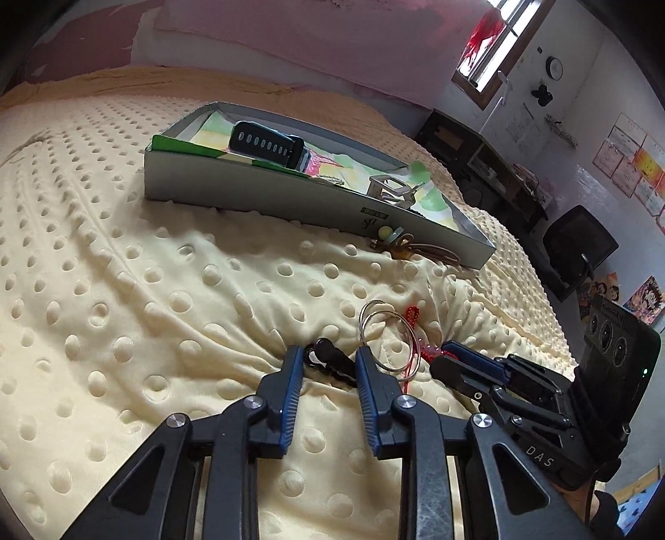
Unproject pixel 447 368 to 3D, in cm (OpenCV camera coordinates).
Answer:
(7.2, 4.8, 13.9)

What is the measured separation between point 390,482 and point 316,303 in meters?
0.093

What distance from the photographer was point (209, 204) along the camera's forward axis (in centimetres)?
14.7

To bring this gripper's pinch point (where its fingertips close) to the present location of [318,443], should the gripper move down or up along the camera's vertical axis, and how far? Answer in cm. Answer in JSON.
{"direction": "down", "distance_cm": 2.3}

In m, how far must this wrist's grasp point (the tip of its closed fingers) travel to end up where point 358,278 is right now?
0.055

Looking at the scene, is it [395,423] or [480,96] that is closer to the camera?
[395,423]

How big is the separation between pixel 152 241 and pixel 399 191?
0.696 feet

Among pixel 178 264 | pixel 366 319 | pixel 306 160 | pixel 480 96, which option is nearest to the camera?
pixel 178 264

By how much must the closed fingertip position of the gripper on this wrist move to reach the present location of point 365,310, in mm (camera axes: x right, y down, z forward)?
(21, -23, 12)

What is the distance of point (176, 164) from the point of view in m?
0.119

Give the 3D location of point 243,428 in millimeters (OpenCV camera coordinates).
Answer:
(-25, 41, 64)

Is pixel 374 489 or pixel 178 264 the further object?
pixel 178 264

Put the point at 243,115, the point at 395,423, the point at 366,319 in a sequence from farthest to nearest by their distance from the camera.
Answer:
the point at 243,115, the point at 366,319, the point at 395,423

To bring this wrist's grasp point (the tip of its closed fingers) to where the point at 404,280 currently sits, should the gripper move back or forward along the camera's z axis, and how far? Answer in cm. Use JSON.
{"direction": "forward", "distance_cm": 4.0}

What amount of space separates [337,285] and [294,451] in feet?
0.310

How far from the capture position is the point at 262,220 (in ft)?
0.514

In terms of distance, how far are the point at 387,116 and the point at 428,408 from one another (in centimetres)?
130.1

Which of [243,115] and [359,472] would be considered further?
[243,115]

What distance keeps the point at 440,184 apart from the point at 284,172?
23.37 inches

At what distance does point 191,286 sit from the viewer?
0.105m

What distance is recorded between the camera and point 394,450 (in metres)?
0.066

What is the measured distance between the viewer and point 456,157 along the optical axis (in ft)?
2.951

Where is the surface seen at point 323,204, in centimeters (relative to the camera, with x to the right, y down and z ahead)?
(-0.4, -5.7, 16.6)

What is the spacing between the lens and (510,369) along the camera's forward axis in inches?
5.84

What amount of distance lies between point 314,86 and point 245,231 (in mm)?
1079

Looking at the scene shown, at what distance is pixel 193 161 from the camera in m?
0.121

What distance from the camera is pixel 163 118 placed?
0.709ft
